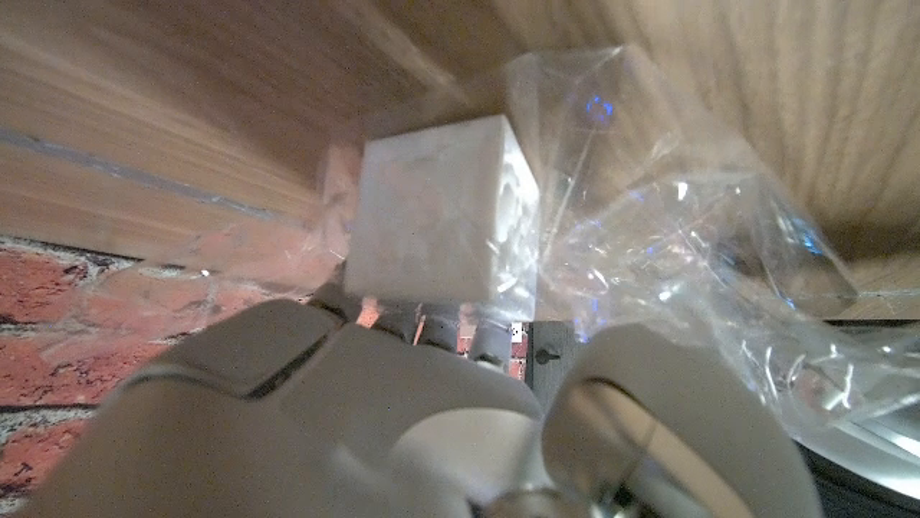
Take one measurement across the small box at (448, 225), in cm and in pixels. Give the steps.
Real size ≈ 4.7 cm
Endpoints: (437, 302), (464, 122)
Size in pixels = √((464 − 437)² + (302 − 122)²) = 182 px
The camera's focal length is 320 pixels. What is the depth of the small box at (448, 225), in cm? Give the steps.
Depth = focal length × real size / size in pixels = 320 × 4.7 / 182 = 8.3 cm
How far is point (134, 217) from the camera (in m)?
0.219
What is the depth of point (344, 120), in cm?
10.9
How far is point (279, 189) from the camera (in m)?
0.162
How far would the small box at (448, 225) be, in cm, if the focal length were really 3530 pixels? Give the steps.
Depth = focal length × real size / size in pixels = 3530 × 4.7 / 182 = 91.2 cm
